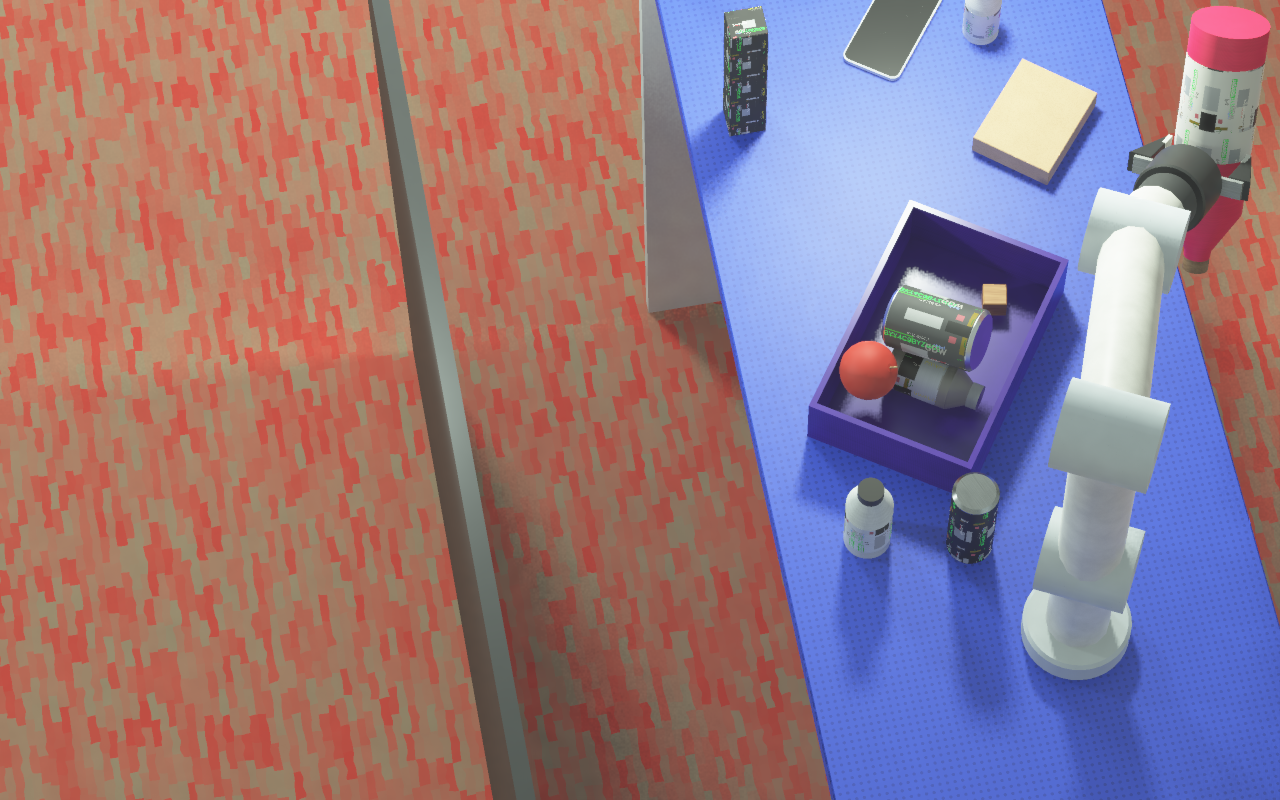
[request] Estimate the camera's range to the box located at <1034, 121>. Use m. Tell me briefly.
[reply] The box located at <1034, 121> sits about 4.84m away.
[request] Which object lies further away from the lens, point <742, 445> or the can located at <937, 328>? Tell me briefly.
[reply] Point <742, 445>, I'd say.
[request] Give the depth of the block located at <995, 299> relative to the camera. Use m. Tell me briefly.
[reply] 4.73m, roughly.
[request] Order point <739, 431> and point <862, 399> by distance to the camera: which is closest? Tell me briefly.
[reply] I'd say point <862, 399>.
